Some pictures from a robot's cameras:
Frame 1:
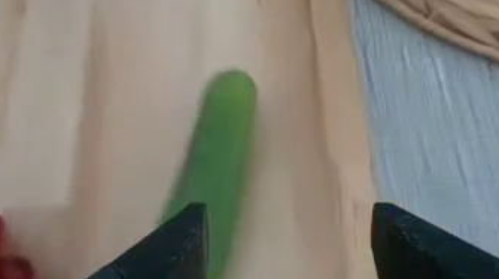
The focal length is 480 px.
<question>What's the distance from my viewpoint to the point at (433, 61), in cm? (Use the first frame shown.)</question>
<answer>26.7 cm.</answer>
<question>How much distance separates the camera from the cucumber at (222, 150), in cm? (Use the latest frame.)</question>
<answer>22.6 cm.</answer>
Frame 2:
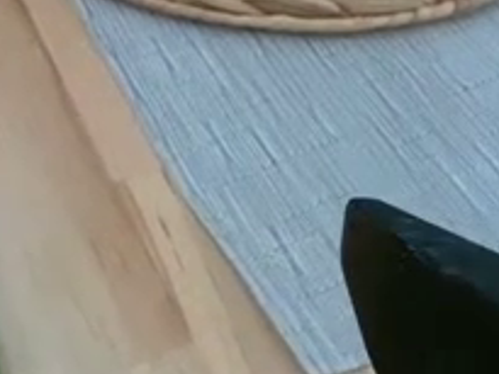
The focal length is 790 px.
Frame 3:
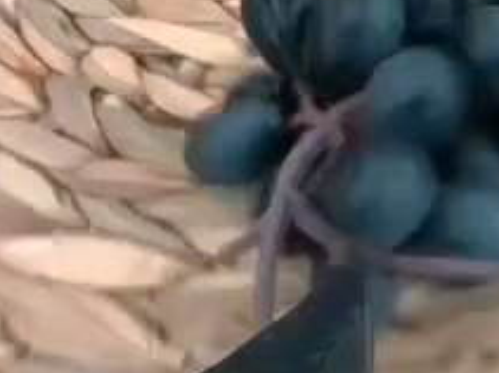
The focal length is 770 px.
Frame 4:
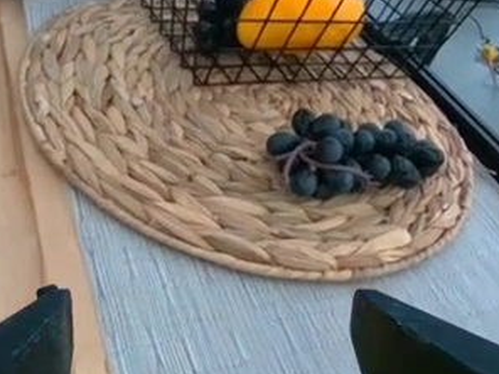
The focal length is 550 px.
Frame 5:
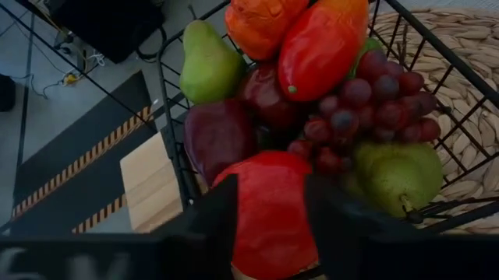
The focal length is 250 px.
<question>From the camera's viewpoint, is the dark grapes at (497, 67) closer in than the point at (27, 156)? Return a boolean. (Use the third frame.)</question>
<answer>True</answer>
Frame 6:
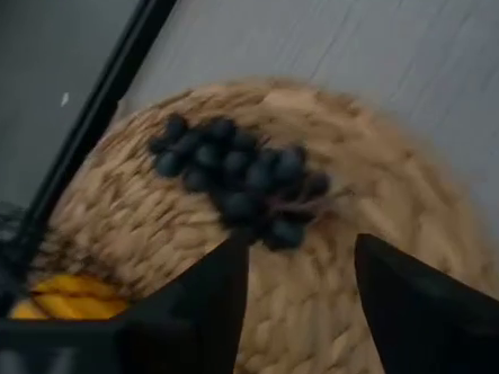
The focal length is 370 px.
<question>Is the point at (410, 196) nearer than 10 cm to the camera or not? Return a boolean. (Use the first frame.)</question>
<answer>False</answer>
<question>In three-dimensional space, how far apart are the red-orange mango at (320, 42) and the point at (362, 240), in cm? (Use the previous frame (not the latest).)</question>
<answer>14.8 cm.</answer>
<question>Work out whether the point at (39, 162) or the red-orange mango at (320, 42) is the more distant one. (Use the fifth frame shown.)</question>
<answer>The point at (39, 162).</answer>
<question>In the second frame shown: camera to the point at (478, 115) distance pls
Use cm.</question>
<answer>36.2 cm.</answer>
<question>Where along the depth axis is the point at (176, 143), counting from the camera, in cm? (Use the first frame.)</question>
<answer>26.4 cm.</answer>
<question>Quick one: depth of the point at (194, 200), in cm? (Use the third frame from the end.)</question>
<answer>34.7 cm.</answer>
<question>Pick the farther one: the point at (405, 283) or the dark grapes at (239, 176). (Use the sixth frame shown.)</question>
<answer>The dark grapes at (239, 176).</answer>
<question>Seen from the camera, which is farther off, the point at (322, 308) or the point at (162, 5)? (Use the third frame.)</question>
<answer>The point at (162, 5).</answer>
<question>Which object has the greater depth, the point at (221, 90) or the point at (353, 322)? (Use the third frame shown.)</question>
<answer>The point at (221, 90).</answer>
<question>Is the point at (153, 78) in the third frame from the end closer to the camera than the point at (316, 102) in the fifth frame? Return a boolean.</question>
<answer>False</answer>
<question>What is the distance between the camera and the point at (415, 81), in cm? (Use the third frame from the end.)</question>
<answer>57.8 cm.</answer>
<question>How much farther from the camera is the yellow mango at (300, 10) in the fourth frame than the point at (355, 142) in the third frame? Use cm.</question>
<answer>31.1 cm.</answer>
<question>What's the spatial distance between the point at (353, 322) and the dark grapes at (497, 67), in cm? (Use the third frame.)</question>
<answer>6.4 cm.</answer>
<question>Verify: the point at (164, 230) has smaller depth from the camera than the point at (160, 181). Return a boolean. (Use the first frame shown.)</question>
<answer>True</answer>
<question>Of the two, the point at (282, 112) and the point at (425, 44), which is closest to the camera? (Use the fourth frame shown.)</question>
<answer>The point at (282, 112).</answer>
